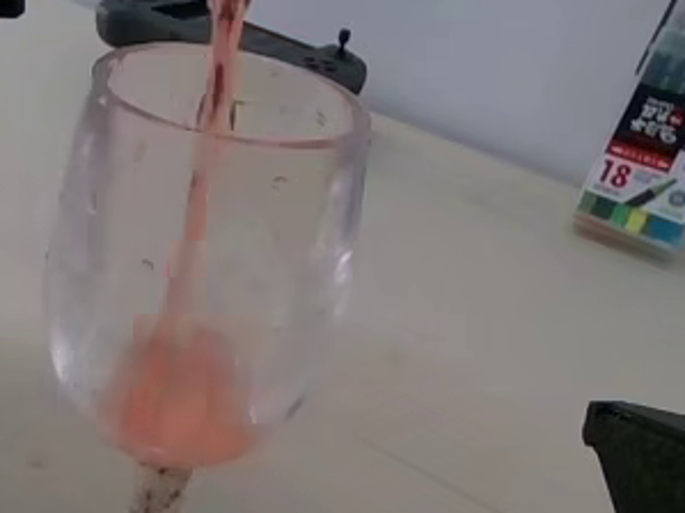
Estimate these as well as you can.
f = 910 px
If I'm looking through this camera, how far away is the spot at pixel (x=628, y=475)?
A: 10.0 cm
B: 21.0 cm
A
what depth is the spot at pixel (x=129, y=413) at
A: 20.9 cm
B: 13.2 cm
A
How much distance lies between the spot at pixel (x=404, y=424) and the spot at pixel (x=628, y=475), point to point?
A: 29.5 cm
B: 53.0 cm
C: 16.4 cm
D: 95.3 cm
A
Say the depth of the spot at pixel (x=404, y=381).
A: 67.0 cm
B: 42.1 cm
B
